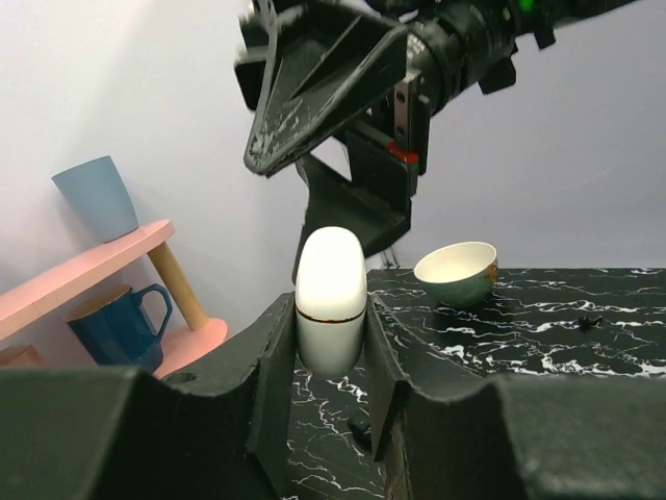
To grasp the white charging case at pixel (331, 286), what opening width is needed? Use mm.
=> 21 mm
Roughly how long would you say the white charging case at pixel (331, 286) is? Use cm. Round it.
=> 5 cm
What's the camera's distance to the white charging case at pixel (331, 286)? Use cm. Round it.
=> 12 cm
